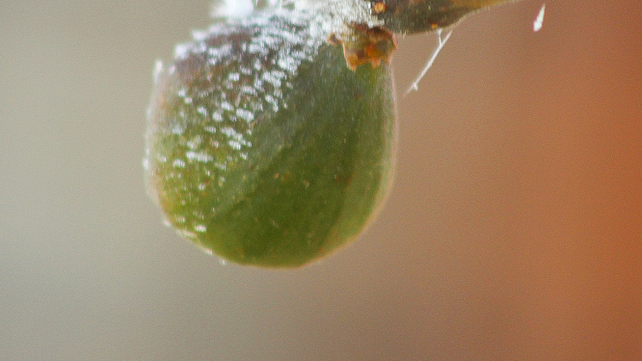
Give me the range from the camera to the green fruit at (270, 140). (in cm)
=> The camera is 7.4 cm from the green fruit at (270, 140).
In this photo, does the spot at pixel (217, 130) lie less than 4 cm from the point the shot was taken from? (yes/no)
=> No.
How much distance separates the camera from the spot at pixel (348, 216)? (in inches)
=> It's about 3.1 in away.
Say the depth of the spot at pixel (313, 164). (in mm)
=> The spot at pixel (313, 164) sits about 75 mm away.
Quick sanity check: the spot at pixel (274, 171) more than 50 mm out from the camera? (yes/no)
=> Yes.
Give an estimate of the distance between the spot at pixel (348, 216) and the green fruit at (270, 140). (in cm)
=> Roughly 0.9 cm in a straight line.
